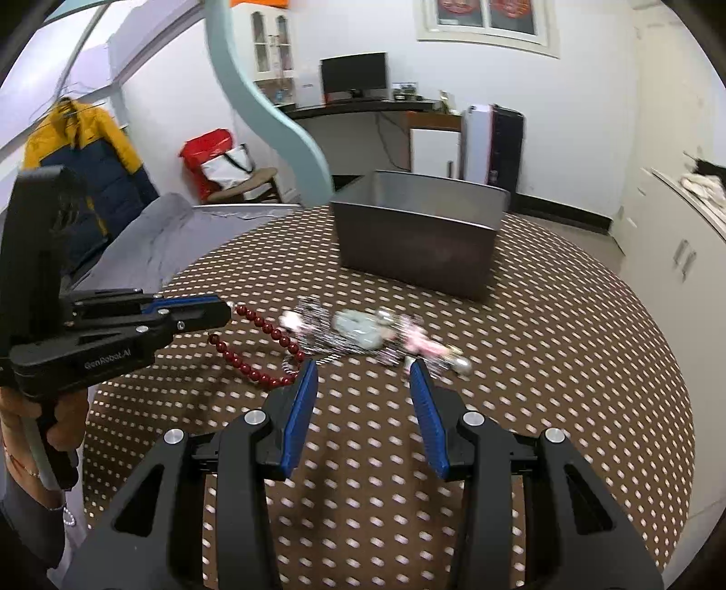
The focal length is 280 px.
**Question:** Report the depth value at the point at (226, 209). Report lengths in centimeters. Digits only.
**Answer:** 90.1

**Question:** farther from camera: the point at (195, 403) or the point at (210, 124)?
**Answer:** point at (210, 124)

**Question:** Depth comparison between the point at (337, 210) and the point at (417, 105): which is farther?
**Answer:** point at (417, 105)

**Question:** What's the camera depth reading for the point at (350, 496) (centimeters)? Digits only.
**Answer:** 12.0

